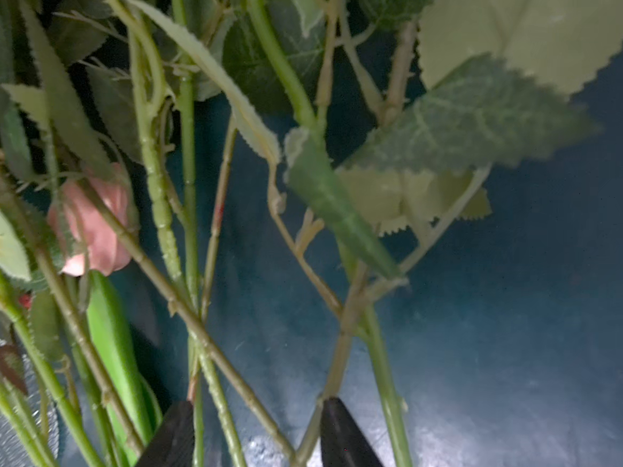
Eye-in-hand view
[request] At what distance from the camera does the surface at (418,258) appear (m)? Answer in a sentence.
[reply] The camera sees the surface at (418,258) at a depth of 0.137 m.
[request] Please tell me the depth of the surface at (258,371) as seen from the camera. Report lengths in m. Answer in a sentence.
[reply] The surface at (258,371) has a depth from the camera of 0.153 m.
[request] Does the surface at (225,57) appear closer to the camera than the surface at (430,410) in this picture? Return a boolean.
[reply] True
